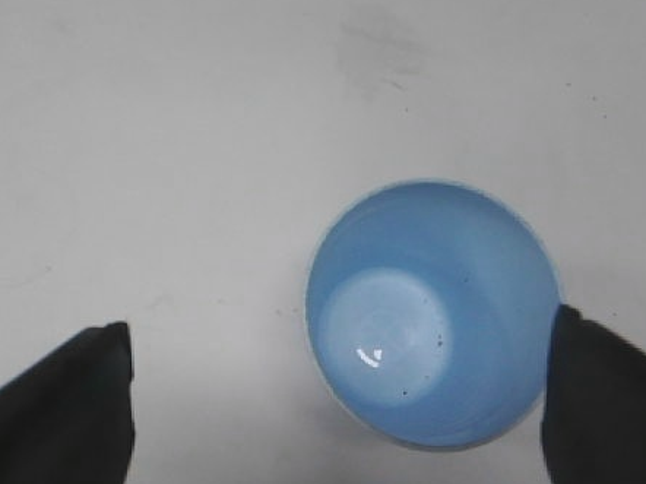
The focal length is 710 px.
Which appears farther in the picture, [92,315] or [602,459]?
[92,315]

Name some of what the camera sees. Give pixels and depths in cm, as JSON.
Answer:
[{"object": "cup", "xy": [433, 315], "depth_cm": 27.8}]

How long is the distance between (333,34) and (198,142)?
77mm

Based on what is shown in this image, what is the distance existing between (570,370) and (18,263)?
0.744 ft

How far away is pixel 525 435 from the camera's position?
27.7 centimetres

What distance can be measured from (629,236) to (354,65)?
0.451 ft

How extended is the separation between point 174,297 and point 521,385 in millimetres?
132

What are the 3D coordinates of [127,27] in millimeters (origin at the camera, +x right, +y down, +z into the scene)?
(-82, -91, 301)

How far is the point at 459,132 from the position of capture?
0.305m

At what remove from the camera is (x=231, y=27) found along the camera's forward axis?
306mm

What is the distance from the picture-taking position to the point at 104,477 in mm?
103

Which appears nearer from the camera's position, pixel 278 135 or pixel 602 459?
pixel 602 459

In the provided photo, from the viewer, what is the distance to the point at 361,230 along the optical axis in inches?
9.51

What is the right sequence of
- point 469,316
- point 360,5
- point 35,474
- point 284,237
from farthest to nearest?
point 360,5
point 284,237
point 469,316
point 35,474

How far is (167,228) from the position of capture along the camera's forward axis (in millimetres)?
283

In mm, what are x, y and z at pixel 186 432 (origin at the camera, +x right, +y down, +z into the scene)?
(-49, 69, 266)

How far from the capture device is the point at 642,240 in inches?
11.86

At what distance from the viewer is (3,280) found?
0.272 m
